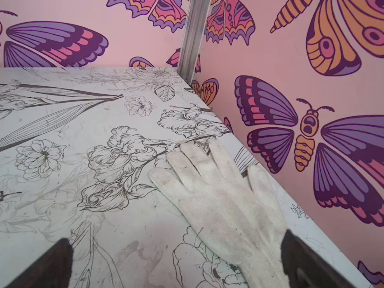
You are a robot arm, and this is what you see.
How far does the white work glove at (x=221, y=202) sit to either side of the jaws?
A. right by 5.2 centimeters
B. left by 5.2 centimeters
A. right by 5.2 centimeters

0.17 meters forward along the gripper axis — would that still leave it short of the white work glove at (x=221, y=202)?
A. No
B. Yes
A. No

